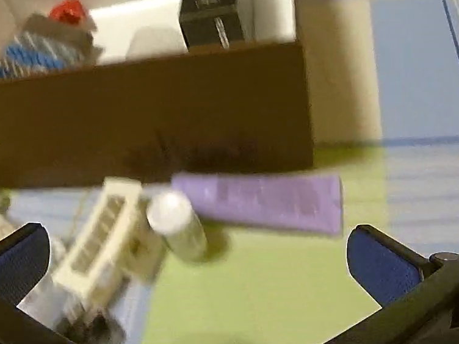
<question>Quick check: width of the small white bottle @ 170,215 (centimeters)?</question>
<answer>2.3 centimeters</answer>
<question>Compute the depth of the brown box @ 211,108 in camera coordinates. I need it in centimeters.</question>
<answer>26.4 centimeters</answer>
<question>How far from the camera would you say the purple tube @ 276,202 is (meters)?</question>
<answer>0.283 meters</answer>
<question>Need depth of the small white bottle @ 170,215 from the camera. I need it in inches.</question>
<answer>10.2 inches</answer>
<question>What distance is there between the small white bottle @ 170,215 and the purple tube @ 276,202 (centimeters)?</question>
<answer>6.9 centimeters</answer>
